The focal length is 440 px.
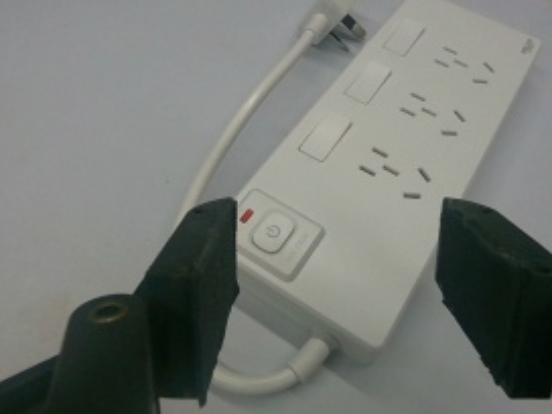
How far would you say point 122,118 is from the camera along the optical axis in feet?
0.822

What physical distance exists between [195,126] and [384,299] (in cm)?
14.1

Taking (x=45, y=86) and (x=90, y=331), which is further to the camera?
(x=45, y=86)

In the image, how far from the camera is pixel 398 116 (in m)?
0.220

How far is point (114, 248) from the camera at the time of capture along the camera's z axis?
0.211m

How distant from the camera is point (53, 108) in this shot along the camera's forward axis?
254 millimetres

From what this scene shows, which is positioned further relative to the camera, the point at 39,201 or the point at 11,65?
the point at 11,65

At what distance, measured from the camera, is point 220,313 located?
0.084m

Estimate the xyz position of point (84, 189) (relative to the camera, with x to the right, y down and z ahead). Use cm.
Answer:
(-9.6, -0.9, 22.7)

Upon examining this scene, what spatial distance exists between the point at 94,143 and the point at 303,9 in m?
0.166

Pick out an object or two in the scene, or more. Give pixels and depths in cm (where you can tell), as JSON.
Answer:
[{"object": "power button", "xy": [274, 238], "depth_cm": 18.4}, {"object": "power strip", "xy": [415, 134], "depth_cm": 21.4}, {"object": "cable", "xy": [268, 382]}]

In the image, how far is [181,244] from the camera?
3.15 inches

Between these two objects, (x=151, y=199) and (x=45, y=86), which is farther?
(x=45, y=86)

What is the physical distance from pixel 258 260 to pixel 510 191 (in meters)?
0.143

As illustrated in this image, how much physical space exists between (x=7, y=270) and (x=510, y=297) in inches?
8.23

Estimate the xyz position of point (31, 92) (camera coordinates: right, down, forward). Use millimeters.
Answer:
(-141, -66, 260)

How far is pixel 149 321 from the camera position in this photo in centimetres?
7.3

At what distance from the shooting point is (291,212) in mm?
191
